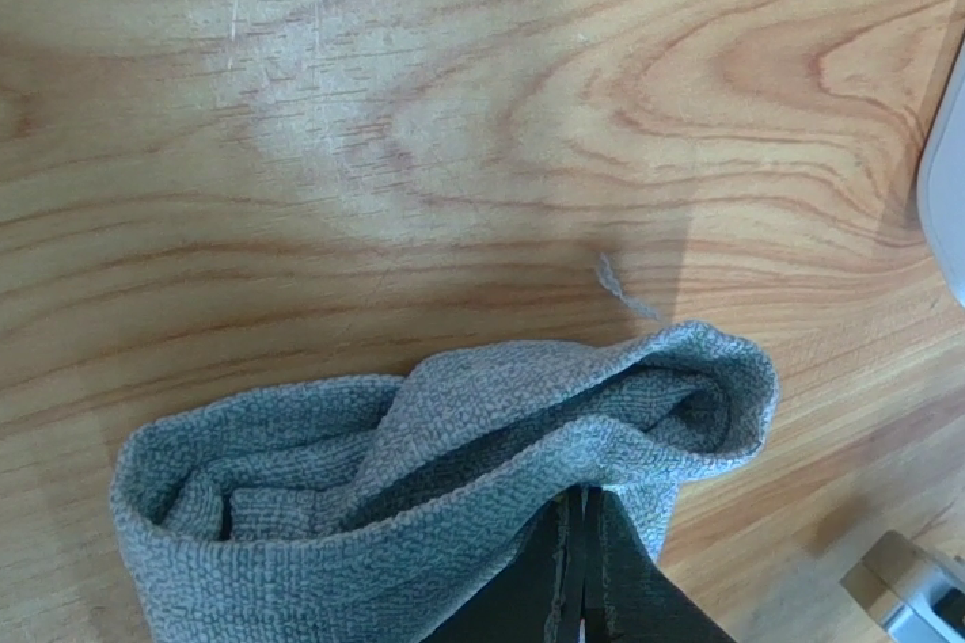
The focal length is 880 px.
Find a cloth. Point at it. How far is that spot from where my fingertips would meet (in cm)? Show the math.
Where the fingertips would meet: at (584, 514), depth ~ 14.9 cm
Cloth: at (326, 499), depth ~ 11.8 cm
Ahead = object depth - fingertip depth = 11.8 - 14.9 = -3.1 cm
Right of the fingertips ~ -3.4 cm
Down from the fingertips ~ -0.6 cm
Total distance = sqrt(ahead**2 + right**2 + down**2) = sqrt((-3.1)**2 + (-3.4)**2 + (-0.6)**2) = 4.6 cm
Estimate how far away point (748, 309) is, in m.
0.165
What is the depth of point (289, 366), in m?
0.112
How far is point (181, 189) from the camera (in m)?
0.091
